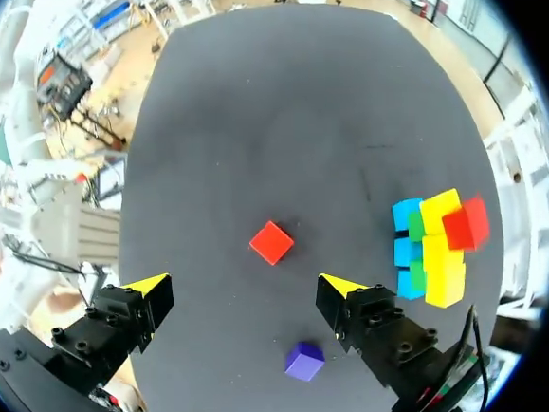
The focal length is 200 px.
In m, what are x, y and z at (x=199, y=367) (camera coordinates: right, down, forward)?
(-0.086, 0.202, 0.176)

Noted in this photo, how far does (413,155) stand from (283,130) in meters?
0.18

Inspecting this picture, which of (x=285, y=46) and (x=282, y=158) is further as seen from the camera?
(x=285, y=46)

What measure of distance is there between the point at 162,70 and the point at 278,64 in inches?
9.31

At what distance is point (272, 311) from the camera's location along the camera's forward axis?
189 mm

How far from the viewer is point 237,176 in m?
0.23

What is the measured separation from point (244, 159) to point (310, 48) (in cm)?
24.7

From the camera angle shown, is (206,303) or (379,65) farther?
(379,65)

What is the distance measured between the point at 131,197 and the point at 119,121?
165.3cm

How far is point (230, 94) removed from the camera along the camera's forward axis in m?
0.26

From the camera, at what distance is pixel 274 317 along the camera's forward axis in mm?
188

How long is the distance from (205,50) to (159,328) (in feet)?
1.56

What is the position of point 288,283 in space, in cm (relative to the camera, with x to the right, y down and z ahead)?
(1.6, 7.9, 19.5)

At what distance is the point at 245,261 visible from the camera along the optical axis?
8.00 inches

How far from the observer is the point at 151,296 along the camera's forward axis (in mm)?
76

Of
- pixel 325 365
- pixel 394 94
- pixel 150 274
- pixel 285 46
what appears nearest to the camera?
pixel 325 365

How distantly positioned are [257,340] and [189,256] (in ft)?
0.40

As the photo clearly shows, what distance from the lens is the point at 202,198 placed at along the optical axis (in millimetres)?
222

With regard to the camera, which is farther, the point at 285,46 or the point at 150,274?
the point at 285,46

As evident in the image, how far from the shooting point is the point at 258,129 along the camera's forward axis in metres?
0.24

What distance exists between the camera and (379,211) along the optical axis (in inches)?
8.06

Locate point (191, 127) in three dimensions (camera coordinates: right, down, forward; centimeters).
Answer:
(-11.4, -11.0, 24.7)

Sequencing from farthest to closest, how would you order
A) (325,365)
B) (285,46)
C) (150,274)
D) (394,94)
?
(285,46) → (394,94) → (150,274) → (325,365)
